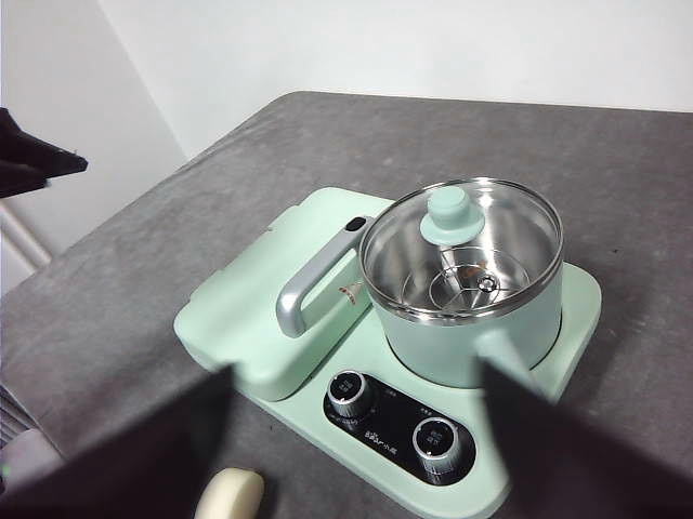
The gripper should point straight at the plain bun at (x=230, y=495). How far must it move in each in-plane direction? You'd go 101 mm to the left and 249 mm down.
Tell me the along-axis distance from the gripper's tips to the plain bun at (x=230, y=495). Around 194 mm to go.
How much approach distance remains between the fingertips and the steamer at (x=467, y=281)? 255 mm from the fingertips.
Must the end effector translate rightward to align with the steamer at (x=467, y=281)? Yep
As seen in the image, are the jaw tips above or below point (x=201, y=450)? The jaw tips appear above point (x=201, y=450) in the image.
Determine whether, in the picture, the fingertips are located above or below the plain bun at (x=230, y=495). The fingertips appear above the plain bun at (x=230, y=495) in the picture.
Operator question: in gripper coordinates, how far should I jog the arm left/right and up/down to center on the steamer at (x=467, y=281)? To line the gripper up with the steamer at (x=467, y=281) in its own frame, it should move 90 mm to the right and 88 mm down.
